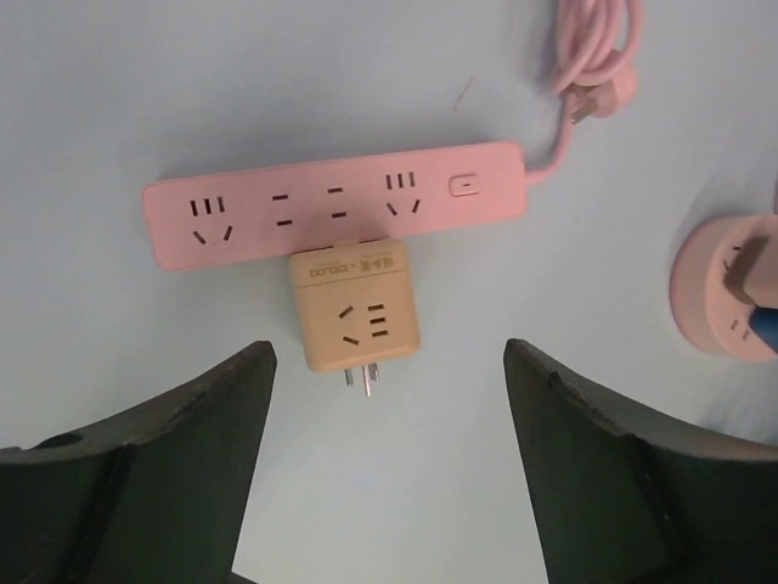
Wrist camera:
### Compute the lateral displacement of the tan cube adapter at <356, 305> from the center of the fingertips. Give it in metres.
Left 0.013 metres.

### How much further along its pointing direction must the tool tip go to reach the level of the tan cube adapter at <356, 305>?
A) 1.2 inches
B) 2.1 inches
B

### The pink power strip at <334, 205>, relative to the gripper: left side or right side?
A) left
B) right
A

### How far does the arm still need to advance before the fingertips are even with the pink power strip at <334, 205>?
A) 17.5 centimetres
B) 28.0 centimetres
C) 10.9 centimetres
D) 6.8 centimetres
C

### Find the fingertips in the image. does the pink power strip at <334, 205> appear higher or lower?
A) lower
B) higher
B

